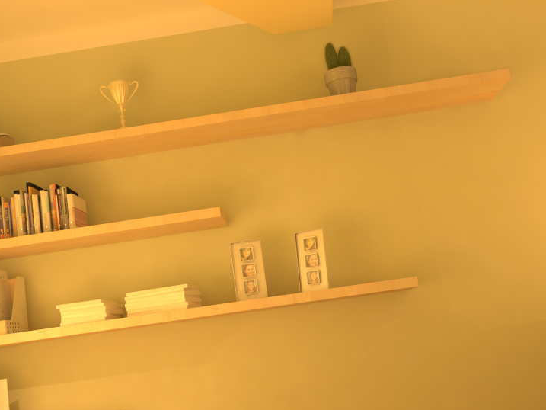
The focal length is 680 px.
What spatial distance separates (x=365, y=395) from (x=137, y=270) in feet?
3.82

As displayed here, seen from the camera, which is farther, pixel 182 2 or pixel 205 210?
pixel 182 2

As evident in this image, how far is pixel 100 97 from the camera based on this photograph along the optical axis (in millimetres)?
3240

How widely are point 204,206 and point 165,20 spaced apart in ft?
3.08

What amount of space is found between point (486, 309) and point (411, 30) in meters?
1.33

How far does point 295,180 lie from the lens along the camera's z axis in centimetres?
312

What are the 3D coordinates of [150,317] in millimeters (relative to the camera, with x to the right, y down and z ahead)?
(-502, 460, 2743)

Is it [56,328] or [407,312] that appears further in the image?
[407,312]

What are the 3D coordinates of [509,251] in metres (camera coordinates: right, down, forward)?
(1.05, 0.21, 3.02)

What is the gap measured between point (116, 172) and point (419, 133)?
1.42 metres

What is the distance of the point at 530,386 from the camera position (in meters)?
2.91

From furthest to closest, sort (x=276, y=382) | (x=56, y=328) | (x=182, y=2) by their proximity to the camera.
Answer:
(x=182, y=2)
(x=276, y=382)
(x=56, y=328)

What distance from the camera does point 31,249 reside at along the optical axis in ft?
9.70

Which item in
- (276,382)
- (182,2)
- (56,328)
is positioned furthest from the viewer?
(182,2)

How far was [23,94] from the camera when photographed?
128 inches

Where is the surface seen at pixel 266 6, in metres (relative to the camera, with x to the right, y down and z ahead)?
(-0.03, -0.82, 2.82)

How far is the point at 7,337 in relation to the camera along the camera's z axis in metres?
2.76

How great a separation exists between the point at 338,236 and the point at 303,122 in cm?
54

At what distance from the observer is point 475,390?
2918 mm

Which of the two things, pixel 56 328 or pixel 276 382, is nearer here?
pixel 56 328

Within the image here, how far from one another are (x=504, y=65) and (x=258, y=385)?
1844mm

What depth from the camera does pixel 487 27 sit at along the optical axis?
3.21m

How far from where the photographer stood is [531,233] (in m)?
3.03
